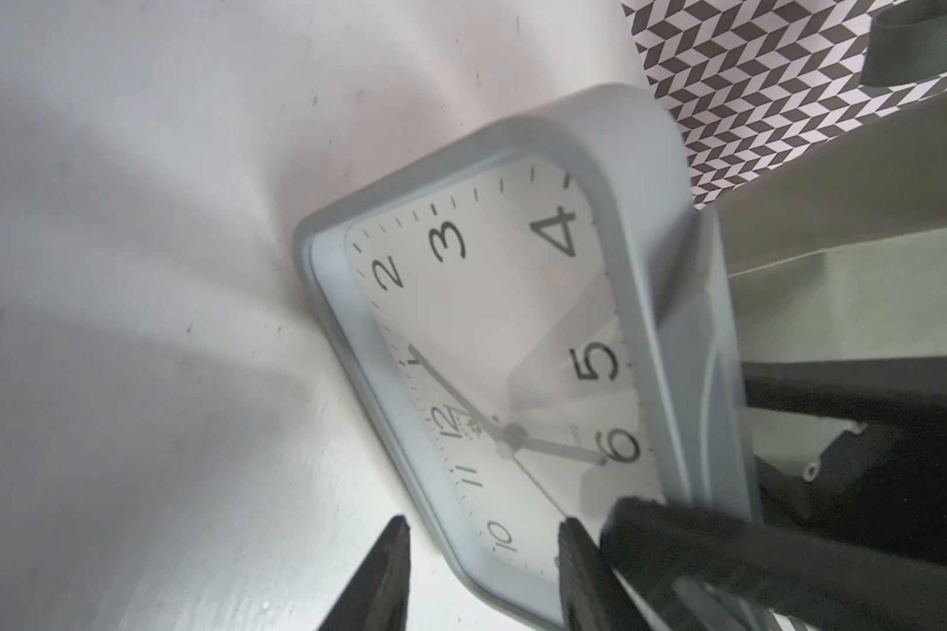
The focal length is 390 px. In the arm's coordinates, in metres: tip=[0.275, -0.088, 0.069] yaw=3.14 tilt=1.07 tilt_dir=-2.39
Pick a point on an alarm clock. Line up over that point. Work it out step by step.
Alarm clock: at (515, 281)
Where the gripper would land: (454, 515)
Error right in the image ≈ -0.005 m (measured parallel to the ground, though from here the point appears right of the landing spot)
Error up in the image ≈ 0.050 m
Image right, in the arm's axes = (cos(yaw), sin(yaw)) = (cos(3.14), sin(3.14)) = (-1.000, 0.002)
Image up, in the arm's axes = (-sin(yaw), cos(yaw)) = (-0.002, -1.000)
Move = error right · image right + error up · image up = -0.005 · (-1.000, 0.002) + 0.050 · (-0.002, -1.000) = (0.005, -0.050) m
Target = tip + move = (0.275, -0.088) + (0.005, -0.050) = (0.280, -0.138) m
Distance to move = √(0.005² + (-0.050)²) = 0.050 m
Lined up already (within 0.02 m)? 0.050 ≥ 0.02, so no
